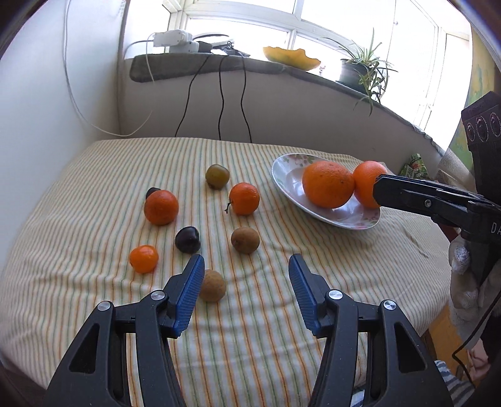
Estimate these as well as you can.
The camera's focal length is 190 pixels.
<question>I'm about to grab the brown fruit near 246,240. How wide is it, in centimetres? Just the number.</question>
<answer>2.7</answer>
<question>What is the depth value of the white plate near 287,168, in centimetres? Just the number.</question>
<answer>28.9</answer>
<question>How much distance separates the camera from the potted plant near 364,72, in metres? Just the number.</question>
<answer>0.395</answer>
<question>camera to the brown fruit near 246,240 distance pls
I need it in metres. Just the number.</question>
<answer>0.174</answer>
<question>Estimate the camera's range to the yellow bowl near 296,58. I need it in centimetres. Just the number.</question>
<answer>40.0</answer>
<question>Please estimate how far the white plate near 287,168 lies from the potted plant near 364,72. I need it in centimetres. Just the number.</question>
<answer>47.3</answer>
